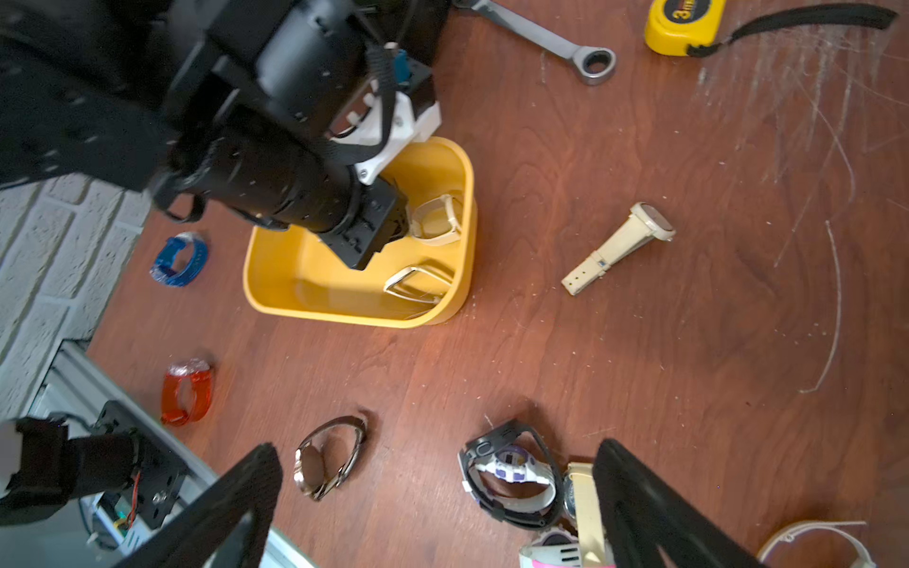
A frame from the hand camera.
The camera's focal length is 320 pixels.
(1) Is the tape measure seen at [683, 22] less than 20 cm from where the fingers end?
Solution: No.
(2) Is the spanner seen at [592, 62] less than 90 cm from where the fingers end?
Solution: Yes.
